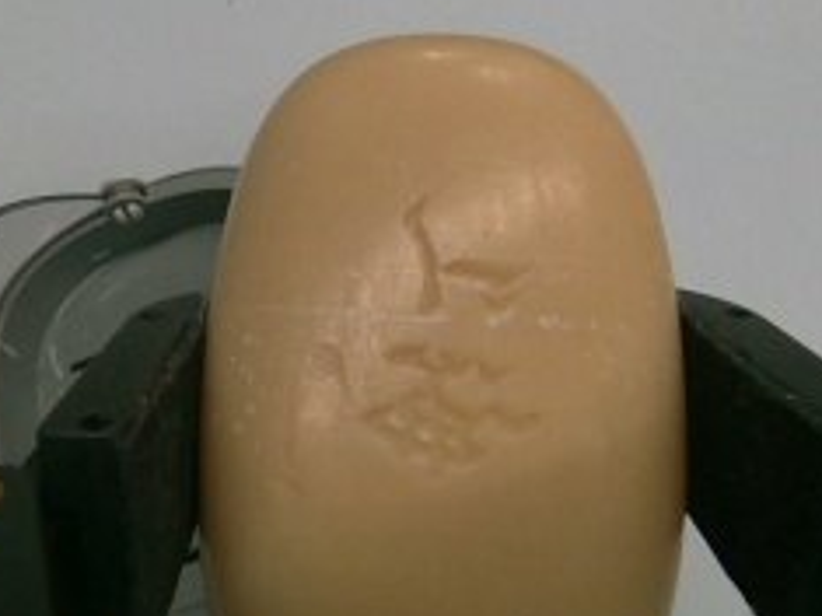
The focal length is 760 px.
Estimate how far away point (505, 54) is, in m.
0.094
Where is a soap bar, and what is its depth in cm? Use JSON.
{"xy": [442, 435], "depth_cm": 7.7}
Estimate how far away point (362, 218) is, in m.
0.084
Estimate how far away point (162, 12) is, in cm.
26.1
